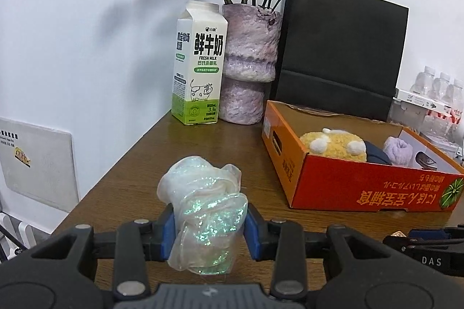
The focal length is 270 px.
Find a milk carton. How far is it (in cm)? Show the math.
Position in the image: (200, 65)
Edges: (174, 61), (223, 65)
Size in the image = √((223 - 174)² + (65 - 61)²) = 49 px
True size ≈ 9.4 cm
Depth = focal length × true size / size in the image = 270 × 9.4 / 49 = 51.8 cm
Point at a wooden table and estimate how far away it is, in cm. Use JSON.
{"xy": [212, 148], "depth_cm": 42.8}
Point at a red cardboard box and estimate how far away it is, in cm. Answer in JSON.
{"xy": [357, 188], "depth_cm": 28.2}
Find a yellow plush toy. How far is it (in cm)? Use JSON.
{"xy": [335, 145], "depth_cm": 31.8}
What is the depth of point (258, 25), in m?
0.462
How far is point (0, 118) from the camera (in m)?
0.794
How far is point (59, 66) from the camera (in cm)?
69.0
